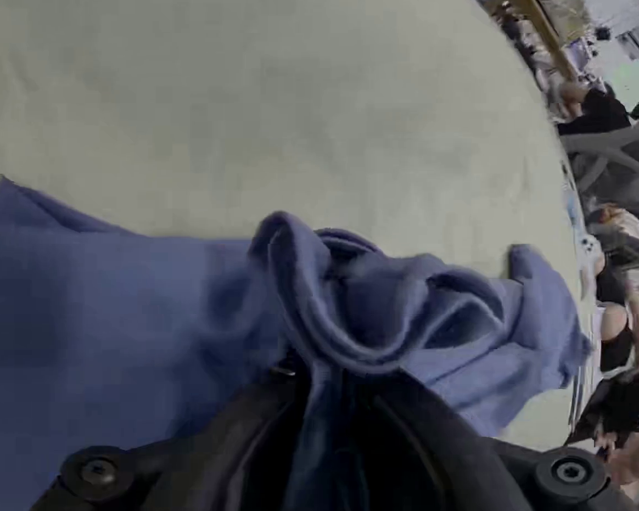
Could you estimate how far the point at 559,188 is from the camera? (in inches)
Roughly 20.7 inches from the viewpoint.

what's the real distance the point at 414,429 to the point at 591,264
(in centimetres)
My estimate is 74.8 centimetres.

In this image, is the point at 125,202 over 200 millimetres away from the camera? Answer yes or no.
no

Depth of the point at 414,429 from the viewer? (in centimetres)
6.6 centimetres or so.

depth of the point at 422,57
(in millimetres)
I'd estimate 251 millimetres.

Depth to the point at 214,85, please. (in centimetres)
The camera is 11.9 centimetres from the point at 214,85.

